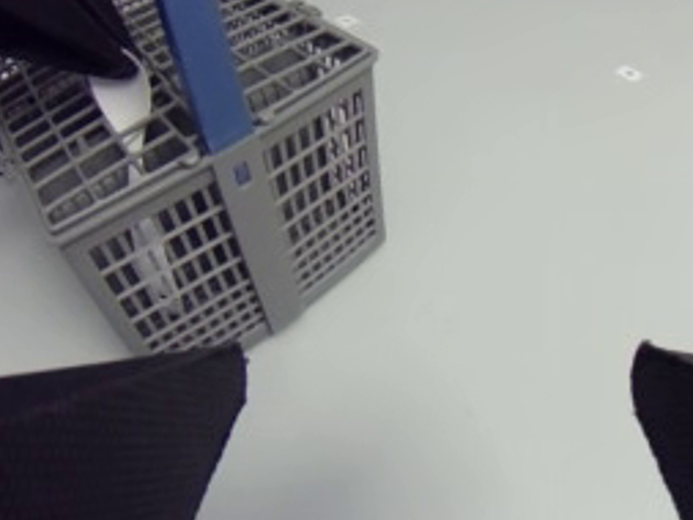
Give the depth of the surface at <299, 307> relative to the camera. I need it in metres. 0.305 metres.
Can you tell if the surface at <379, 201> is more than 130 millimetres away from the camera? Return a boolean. True
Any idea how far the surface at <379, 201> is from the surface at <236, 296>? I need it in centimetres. 8.6 centimetres.
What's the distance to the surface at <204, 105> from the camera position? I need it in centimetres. 19.9 centimetres.
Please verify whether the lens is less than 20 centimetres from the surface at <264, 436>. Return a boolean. False
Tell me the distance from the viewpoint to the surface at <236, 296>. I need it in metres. 0.270 metres.
